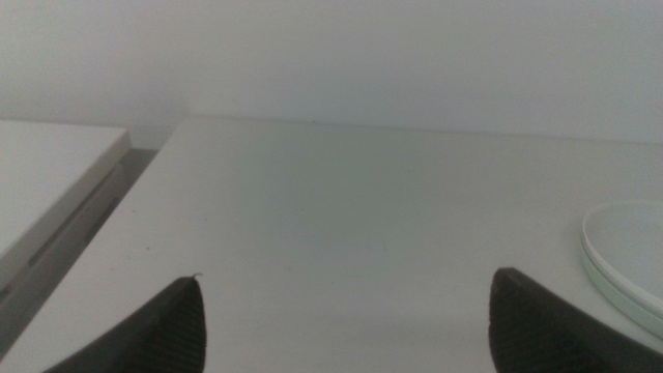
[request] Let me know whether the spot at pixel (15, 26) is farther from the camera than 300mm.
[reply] Yes.
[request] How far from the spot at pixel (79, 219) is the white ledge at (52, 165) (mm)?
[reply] 68mm.
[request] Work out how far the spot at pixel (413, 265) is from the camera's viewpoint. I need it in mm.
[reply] 384mm.
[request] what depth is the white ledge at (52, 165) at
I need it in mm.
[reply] 493mm.
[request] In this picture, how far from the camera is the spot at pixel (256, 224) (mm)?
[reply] 423mm.
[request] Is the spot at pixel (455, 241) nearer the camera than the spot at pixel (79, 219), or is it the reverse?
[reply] The spot at pixel (455, 241).
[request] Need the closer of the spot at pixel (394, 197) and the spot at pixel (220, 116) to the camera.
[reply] The spot at pixel (394, 197).
